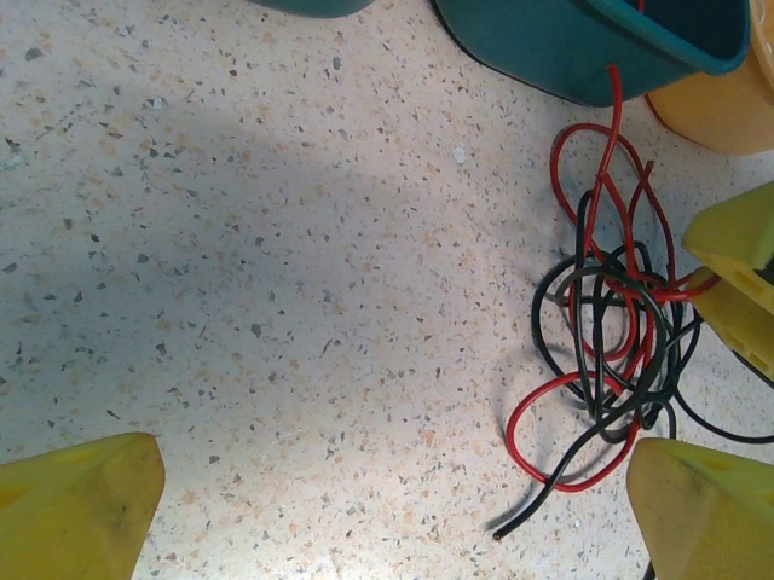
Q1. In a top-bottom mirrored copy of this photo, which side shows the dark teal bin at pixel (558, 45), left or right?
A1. Right

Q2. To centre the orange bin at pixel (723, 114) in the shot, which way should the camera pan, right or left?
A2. Right

